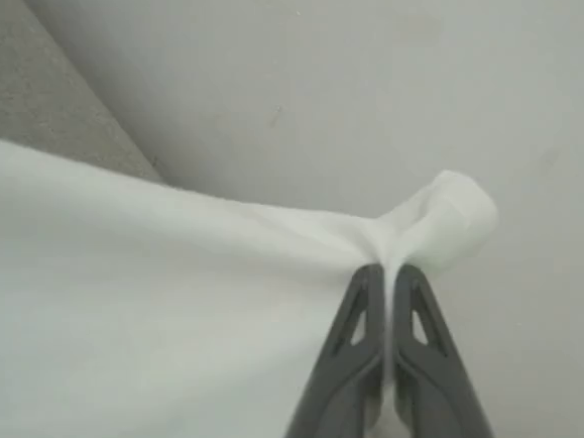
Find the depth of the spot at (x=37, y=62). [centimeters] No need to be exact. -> 25 cm
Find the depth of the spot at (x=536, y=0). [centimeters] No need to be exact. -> 21 cm
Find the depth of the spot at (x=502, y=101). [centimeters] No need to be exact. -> 24 cm
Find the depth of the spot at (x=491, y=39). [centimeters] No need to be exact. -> 24 cm
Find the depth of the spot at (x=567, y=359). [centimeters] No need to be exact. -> 27 cm
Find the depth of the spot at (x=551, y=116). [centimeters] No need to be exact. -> 23 cm
